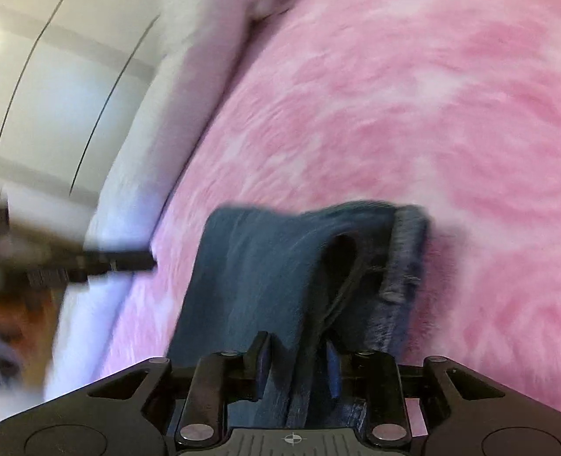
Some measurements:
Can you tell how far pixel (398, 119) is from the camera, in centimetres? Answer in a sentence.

The depth is 23.7 cm.

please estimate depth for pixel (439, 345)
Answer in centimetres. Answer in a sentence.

I'd say 15.5 cm.

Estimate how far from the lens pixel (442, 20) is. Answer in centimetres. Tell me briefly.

About 22.7 cm.

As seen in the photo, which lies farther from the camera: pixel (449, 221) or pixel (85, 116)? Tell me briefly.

Probably pixel (85, 116).

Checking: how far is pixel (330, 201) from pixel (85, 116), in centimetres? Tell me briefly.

Best guess: 180.1 cm.

